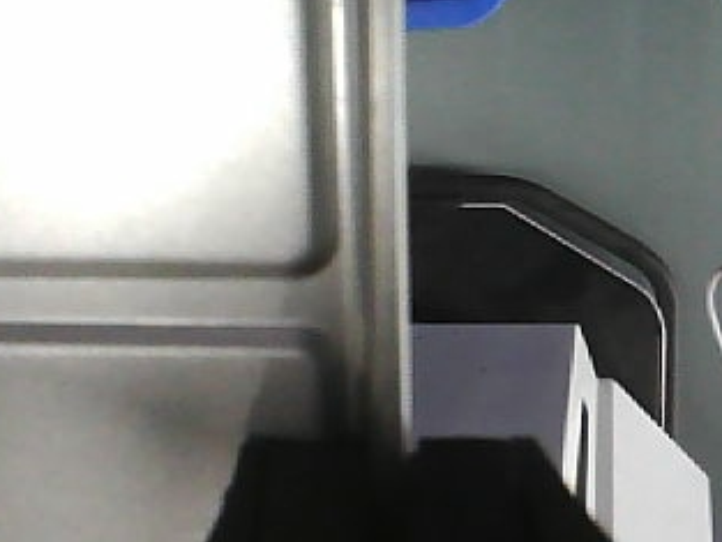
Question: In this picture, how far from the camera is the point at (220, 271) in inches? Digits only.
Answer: 4.8

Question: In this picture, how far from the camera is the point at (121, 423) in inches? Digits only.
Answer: 5.2

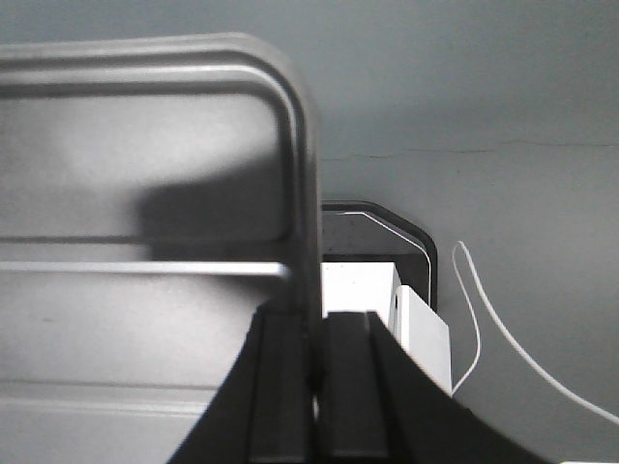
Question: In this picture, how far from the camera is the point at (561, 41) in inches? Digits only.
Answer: 35.9

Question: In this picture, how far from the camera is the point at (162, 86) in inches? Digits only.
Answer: 4.9

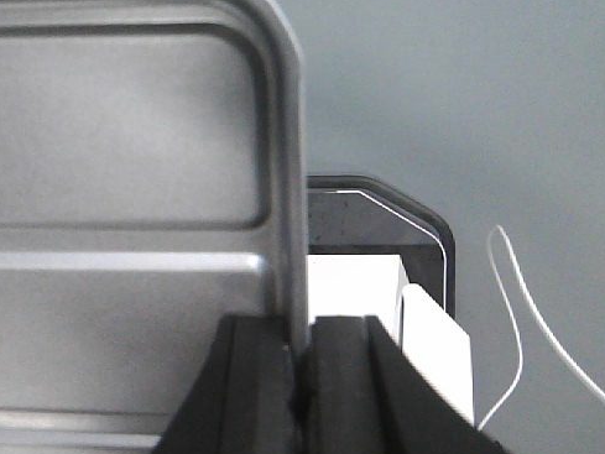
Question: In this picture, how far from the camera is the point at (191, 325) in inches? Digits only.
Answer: 4.7

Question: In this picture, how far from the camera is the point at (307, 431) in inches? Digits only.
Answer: 3.5

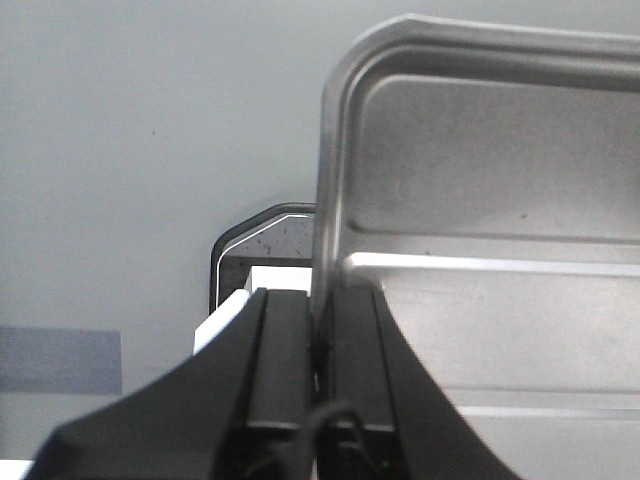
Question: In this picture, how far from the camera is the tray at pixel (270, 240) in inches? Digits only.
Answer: 46.2

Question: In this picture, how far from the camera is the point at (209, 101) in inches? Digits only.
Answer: 35.3

